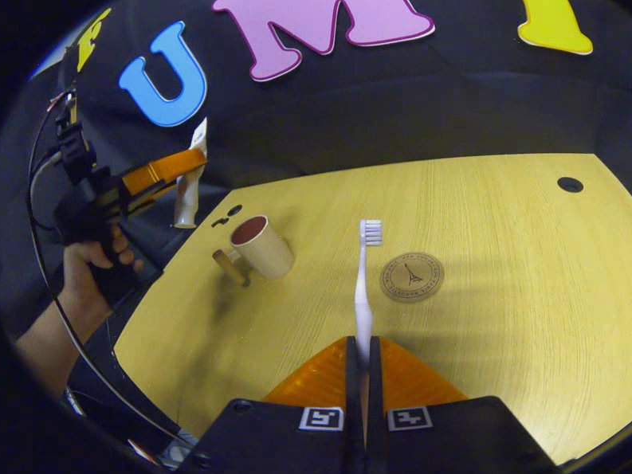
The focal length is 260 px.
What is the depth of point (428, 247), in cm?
37.0
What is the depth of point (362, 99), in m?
0.450
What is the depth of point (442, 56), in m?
0.332
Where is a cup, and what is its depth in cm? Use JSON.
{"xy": [262, 248], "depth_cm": 38.0}
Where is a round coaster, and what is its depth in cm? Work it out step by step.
Position in the image: (411, 276)
Opposite edges: (380, 278), (442, 278)
Size in the image = 442 - 380 = 62 px
Real size ≈ 8.6 cm
Depth = focal length · real size / size in the image = 260 · 8.6 / 62 = 36.1 cm
